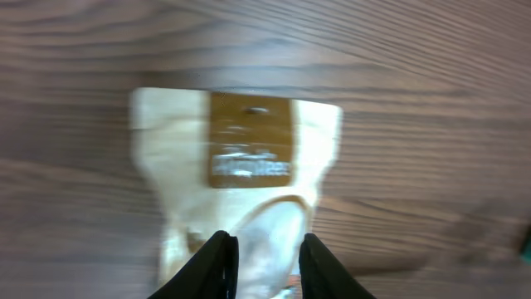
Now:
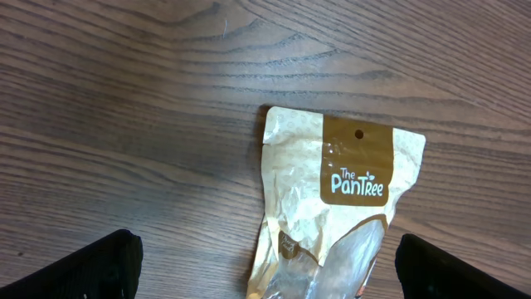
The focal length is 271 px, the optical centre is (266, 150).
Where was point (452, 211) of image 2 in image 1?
[386, 185]
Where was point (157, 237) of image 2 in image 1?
[50, 244]
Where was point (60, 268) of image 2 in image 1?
on the gripper
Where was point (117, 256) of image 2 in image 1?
on the gripper
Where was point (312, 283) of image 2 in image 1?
hidden
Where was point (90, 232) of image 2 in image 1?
out of view
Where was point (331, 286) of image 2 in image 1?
[248, 277]
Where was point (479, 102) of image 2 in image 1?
[393, 64]
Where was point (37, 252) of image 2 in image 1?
out of view
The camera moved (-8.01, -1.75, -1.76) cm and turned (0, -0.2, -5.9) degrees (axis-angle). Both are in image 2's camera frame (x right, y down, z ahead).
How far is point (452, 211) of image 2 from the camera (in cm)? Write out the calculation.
Match in image 1: (386, 185)
Lens distortion: small
Corrected for the turn = (386, 185) rotated by (0, 0.2, 5.9) degrees = (383, 197)
Parallax in x = 383 - 452 = -69 px
Pixels from centre = 383 - 266 = 117 px
Depth = (focal length · move right - pixels from centre · move ahead) / parallax = (271 · (-8.01) - 117 · (-1.76)) / (-69) = (-2170.71 - (-205.92)) / (-69) = -1964.79 / (-69) = 28.5 cm
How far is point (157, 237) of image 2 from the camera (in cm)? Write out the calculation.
Match in image 1: (50, 244)
Lens distortion: small
Corrected for the turn = (50, 244) rotated by (0, 0.2, 5.9) degrees = (43, 221)
Parallax in x = 43 - 157 = -114 px
Pixels from centre = 43 - 266 = -223 px
Depth = (focal length · move right - pixels from centre · move ahead) / parallax = (271 · (-8.01) - (-223) · (-1.76)) / (-114) = (-2170.71 - 392.48) / (-114) = -2563.19 / (-114) = 22.5 cm
